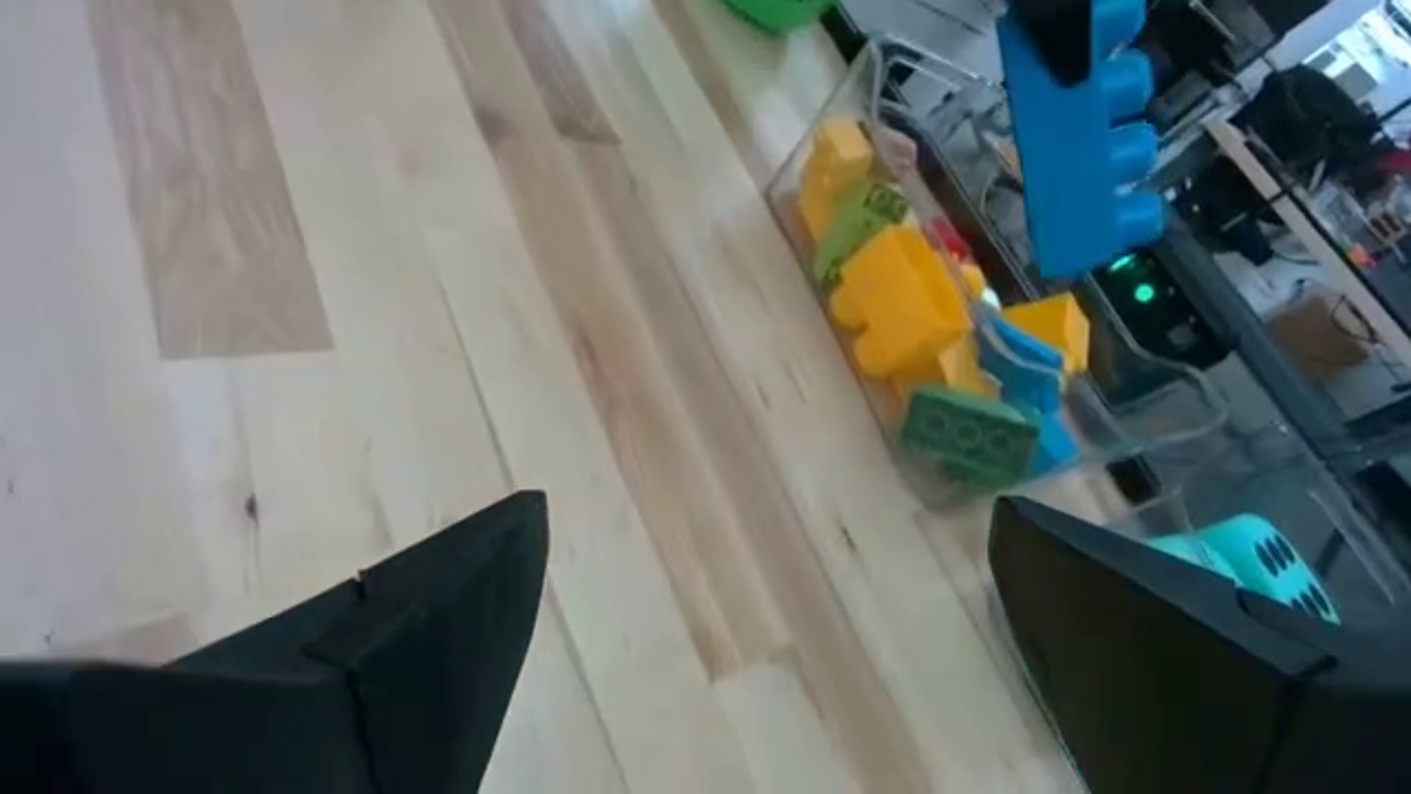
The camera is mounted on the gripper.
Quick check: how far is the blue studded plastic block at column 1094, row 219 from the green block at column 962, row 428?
I get 11.9 cm.
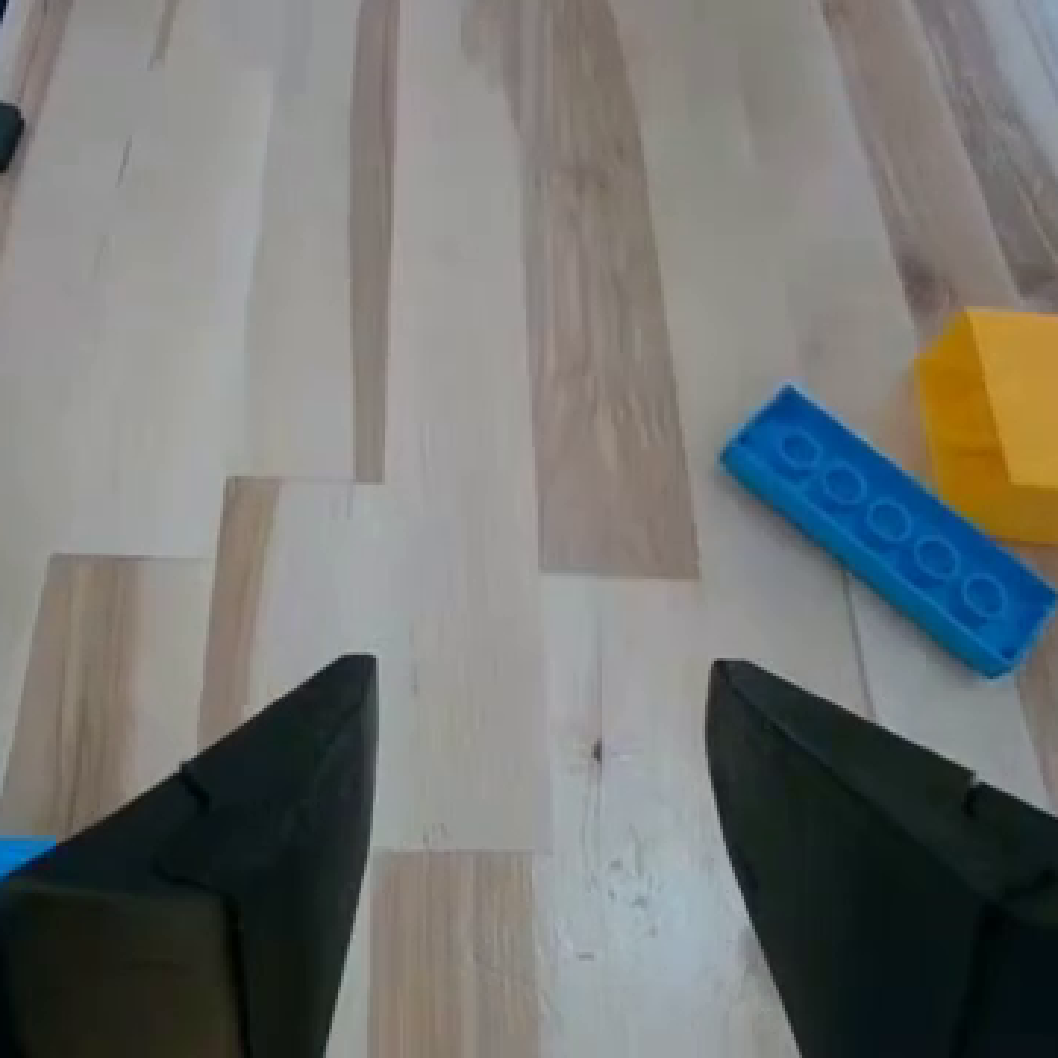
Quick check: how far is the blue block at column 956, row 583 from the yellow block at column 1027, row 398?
I get 6.0 cm.
